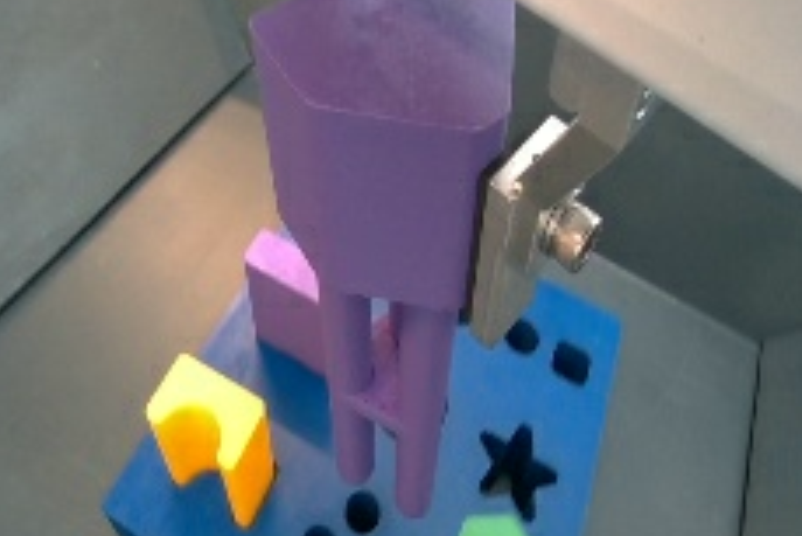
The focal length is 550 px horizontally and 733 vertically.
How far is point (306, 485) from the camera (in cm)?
29.1
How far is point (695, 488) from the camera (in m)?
0.364
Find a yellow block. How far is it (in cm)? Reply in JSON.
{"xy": [201, 422], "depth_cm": 26.1}
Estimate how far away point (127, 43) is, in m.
0.456
